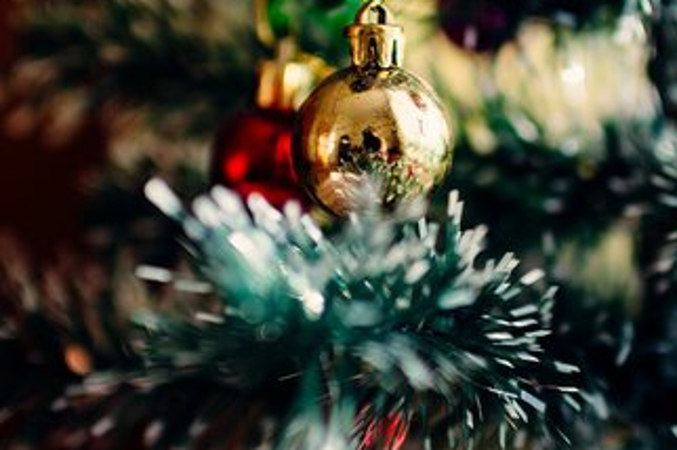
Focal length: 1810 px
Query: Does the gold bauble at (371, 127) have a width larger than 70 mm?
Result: No.
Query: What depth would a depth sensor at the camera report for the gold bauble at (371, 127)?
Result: 347 mm.
